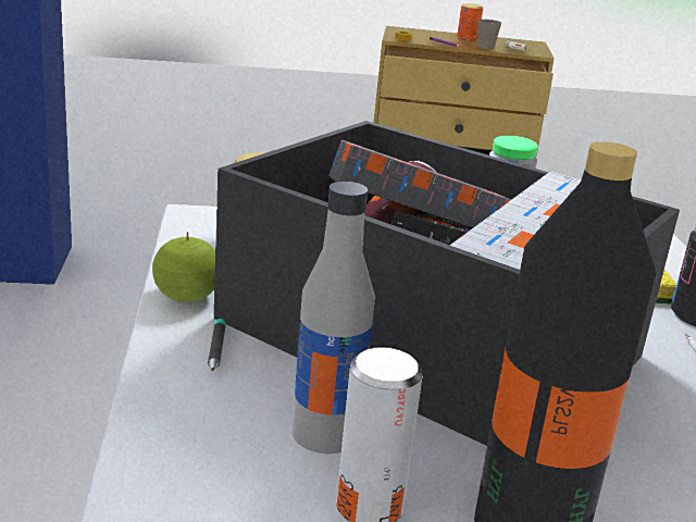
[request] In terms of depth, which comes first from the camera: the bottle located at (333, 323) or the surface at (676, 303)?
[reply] It's the bottle located at (333, 323).
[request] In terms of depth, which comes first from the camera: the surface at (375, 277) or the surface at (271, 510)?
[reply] It's the surface at (271, 510).
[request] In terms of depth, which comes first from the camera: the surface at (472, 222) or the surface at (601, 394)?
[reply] It's the surface at (601, 394).
